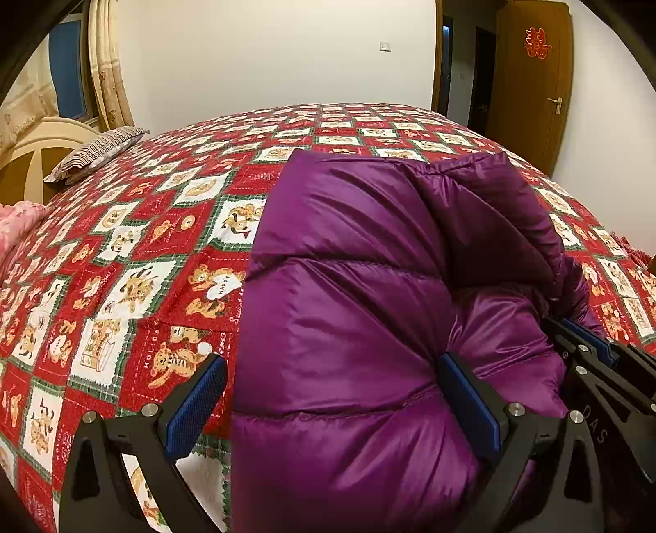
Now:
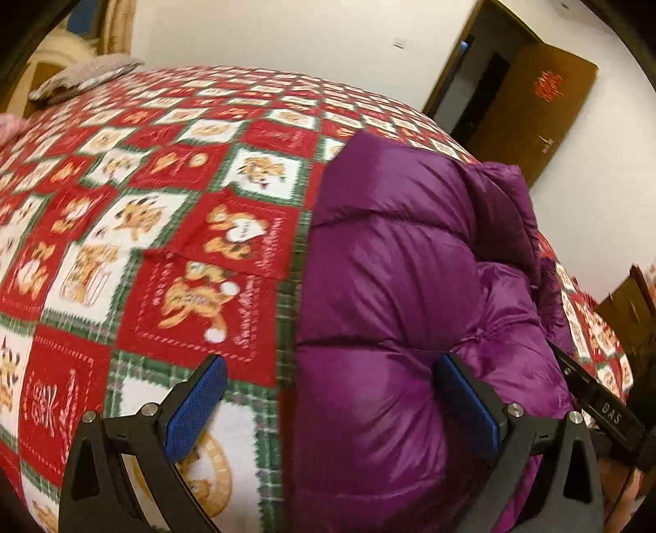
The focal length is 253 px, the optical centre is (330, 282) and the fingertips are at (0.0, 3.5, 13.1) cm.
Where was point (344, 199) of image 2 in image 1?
[262, 244]
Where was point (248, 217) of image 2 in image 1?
[227, 271]
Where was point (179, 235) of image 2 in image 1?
[165, 302]
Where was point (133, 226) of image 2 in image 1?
[132, 298]
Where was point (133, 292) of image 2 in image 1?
[130, 359]
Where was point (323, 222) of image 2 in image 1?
[250, 274]
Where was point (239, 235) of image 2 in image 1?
[218, 292]
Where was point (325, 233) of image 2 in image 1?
[252, 288]
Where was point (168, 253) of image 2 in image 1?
[155, 321]
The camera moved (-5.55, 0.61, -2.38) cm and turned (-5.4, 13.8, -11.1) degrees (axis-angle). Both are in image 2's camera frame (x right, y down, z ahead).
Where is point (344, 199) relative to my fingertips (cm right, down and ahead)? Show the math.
Same point in image 1: (262, 244)
Lens distortion: small
With the camera's turn undone = (262, 244) rotated by (5.4, -13.8, 11.1) degrees = (201, 194)
Shift in x = 201 − 344 = -143 px
Pixels from centre = 201 − 330 = -129 px
Depth = (focal length × move right − pixels from centre × move ahead) ÷ shift = (253 × (-5.55) − (-129) × (-2.38)) ÷ (-143) = (-1404.15 − 307.02) ÷ (-143) = -1711.17 ÷ (-143) = 12.0 cm
Right of the camera ≈ 0.7 cm
Down from the camera ≈ -4.1 cm
From the fingertips = (right, down, depth) − fingertips = (0.7, -4.1, 12.0) − (0.0, 3.5, 13.1) = (0.7, -7.6, -1.1) cm
Would the fingertips close on that exact spot? no
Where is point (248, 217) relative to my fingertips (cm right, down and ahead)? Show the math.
Same point in image 1: (227, 271)
Lens distortion: small
With the camera's turn undone = (227, 271) rotated by (5.4, -13.8, 11.1) degrees = (152, 214)
Shift in x = 152 − 248 = -96 px
Pixels from centre = 152 − 330 = -178 px
Depth = (focal length × move right − pixels from centre × move ahead) ÷ shift = (253 × (-5.55) − (-178) × (-2.38)) ÷ (-96) = (-1404.15 − 423.64) ÷ (-96) = -1827.79 ÷ (-96) = 19.0 cm
Right of the camera ≈ -6.6 cm
Down from the camera ≈ -5.2 cm
From the fingertips = (right, down, depth) − fingertips = (-6.6, -5.2, 19.0) − (0.0, 3.5, 13.1) = (-6.6, -8.7, 5.9) cm
Would the fingertips close on that exact spot? no
